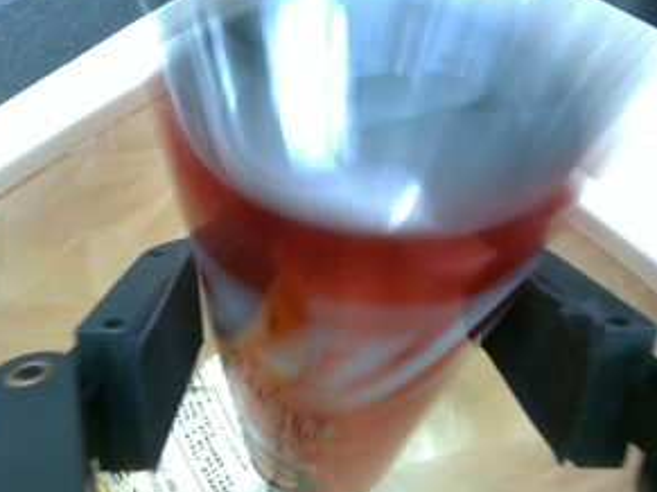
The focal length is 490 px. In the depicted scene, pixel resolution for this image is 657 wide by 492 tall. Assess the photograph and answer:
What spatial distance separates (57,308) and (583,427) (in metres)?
0.251

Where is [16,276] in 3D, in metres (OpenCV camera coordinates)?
(-0.168, 0.016, 0.256)

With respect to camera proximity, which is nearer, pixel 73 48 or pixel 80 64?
pixel 80 64

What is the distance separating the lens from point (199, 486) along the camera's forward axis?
211 mm

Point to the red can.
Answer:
[326,341]

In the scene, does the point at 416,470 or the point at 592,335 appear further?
the point at 416,470

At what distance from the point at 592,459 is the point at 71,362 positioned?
78mm

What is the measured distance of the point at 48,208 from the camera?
0.900ft

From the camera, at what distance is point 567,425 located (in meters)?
0.077

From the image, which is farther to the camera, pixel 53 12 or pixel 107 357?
pixel 53 12

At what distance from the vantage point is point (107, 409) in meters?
0.070

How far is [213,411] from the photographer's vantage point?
0.226 m

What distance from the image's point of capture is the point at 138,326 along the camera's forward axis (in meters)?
0.072

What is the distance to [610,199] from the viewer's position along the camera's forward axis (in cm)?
29.6

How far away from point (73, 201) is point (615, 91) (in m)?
0.353

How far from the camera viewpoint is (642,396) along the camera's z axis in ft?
0.232

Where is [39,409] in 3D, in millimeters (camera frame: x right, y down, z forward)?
(-35, 20, 57)

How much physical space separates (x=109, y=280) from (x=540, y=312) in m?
0.231
